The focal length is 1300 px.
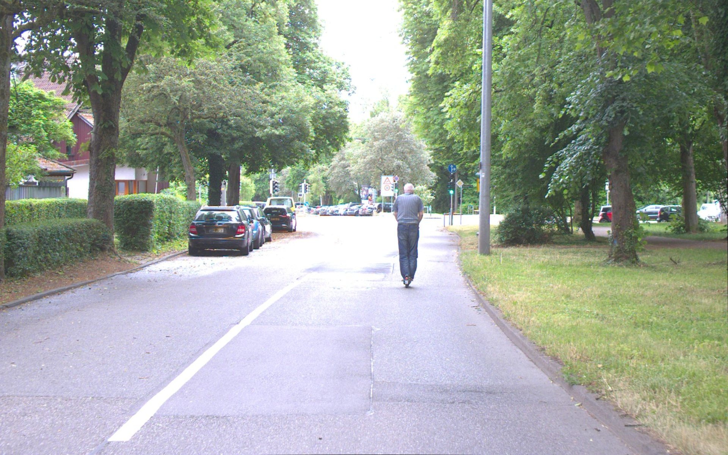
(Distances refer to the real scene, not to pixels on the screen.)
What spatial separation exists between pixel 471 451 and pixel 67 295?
46.7 ft

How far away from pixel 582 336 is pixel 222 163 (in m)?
46.4

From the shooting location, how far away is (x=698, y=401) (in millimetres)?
9470

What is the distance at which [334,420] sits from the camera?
934cm

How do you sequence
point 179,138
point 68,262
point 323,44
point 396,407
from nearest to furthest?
1. point 396,407
2. point 68,262
3. point 179,138
4. point 323,44

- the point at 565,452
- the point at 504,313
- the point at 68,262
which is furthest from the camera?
the point at 68,262

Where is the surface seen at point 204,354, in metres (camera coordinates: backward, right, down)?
(-13.29, -1.60, 1.34)

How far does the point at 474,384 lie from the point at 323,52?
56.5 meters

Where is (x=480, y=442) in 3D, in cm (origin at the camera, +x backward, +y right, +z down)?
(-866, 79, 145)

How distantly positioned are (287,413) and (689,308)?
33.2ft

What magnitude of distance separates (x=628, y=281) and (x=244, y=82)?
2873 cm

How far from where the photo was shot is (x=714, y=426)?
331 inches

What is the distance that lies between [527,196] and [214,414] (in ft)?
140

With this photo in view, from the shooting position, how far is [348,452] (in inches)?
319

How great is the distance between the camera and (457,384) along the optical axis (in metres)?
11.5

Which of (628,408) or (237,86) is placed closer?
(628,408)

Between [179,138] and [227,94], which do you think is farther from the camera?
[179,138]

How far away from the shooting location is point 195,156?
2019 inches

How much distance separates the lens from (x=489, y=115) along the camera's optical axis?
40.6 m

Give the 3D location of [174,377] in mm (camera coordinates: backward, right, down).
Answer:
(-11488, -1656, 1360)

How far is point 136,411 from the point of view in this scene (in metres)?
9.60

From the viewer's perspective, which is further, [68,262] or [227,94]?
[227,94]

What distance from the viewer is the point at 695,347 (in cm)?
1344
